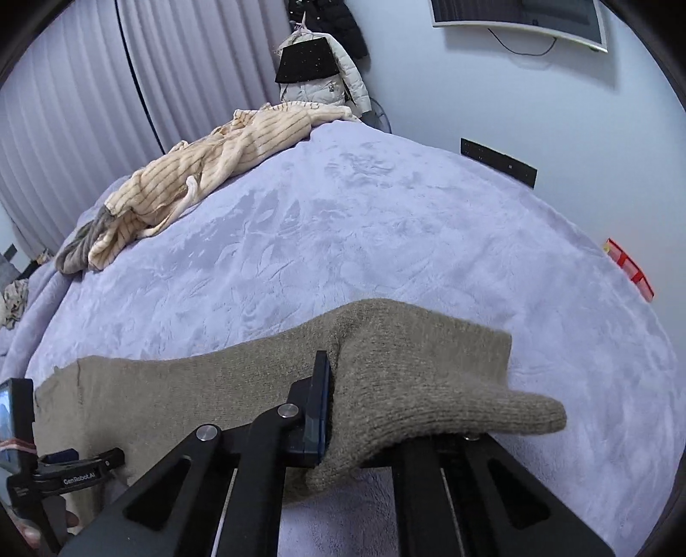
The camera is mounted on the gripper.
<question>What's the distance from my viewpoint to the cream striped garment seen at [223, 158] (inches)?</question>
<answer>17.9</answer>
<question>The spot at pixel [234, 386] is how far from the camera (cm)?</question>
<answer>17.8</answer>
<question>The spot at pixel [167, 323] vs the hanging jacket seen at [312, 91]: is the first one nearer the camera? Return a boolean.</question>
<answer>true</answer>
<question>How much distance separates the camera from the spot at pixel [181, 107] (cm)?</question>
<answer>108.1</answer>
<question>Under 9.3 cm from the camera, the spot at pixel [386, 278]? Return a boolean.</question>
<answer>false</answer>
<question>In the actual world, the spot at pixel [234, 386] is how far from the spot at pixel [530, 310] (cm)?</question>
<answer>22.5</answer>
